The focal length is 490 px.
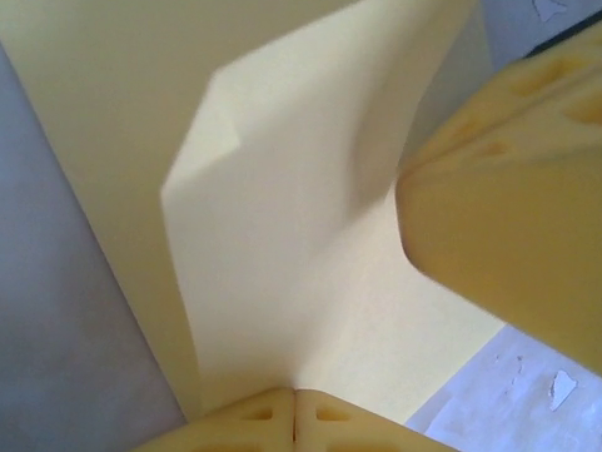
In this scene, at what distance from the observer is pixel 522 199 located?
5.8 cm

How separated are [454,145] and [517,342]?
90 mm

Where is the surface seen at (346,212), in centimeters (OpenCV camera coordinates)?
(0.9, -0.3, 9.5)

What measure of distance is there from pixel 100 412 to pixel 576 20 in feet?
0.500

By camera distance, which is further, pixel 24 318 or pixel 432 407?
pixel 432 407

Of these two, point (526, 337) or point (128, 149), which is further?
point (526, 337)

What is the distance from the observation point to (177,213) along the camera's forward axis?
2.92 inches

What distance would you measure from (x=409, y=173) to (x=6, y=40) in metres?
0.056

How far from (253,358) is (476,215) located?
45 mm

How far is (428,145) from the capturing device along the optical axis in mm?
77

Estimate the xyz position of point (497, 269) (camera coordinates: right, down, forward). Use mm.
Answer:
(26, 6, 64)

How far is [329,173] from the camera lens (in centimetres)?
9.1

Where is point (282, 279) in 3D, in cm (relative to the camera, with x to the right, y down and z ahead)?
(-0.3, 1.0, 8.7)

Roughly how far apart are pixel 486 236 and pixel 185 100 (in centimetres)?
4.7

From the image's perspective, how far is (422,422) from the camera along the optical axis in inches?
4.70

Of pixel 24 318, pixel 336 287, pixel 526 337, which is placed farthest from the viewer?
pixel 526 337

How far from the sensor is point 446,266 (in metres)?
0.071

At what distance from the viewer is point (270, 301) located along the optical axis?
0.086 m

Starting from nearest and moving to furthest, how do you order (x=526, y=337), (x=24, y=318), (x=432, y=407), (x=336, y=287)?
1. (x=24, y=318)
2. (x=336, y=287)
3. (x=432, y=407)
4. (x=526, y=337)

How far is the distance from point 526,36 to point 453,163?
0.264 ft

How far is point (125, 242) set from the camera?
71 millimetres

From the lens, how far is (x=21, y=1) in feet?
0.201

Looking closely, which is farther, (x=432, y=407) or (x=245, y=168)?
(x=432, y=407)
